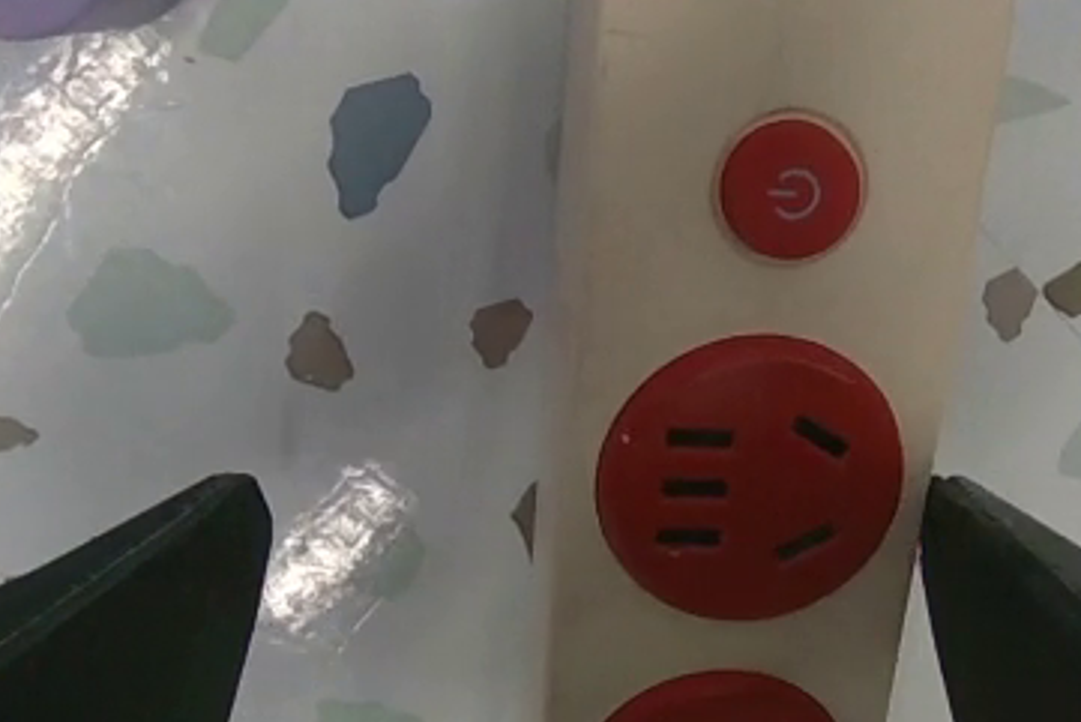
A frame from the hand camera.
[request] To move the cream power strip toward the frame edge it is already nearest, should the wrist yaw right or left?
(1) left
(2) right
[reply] 1
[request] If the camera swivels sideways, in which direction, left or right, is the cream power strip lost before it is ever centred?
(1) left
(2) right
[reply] 1
